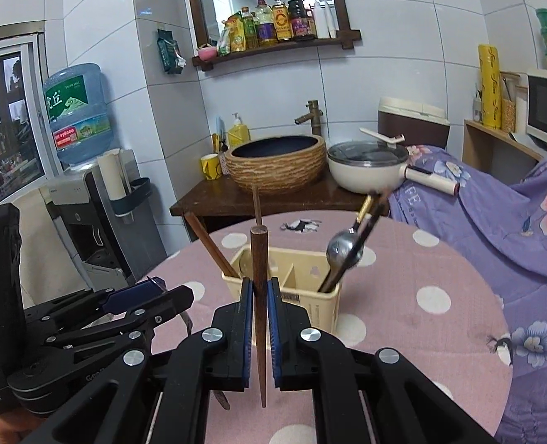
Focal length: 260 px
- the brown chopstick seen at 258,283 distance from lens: 120 millimeters.
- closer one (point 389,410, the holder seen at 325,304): Point 389,410.
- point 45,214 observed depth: 771 millimeters.
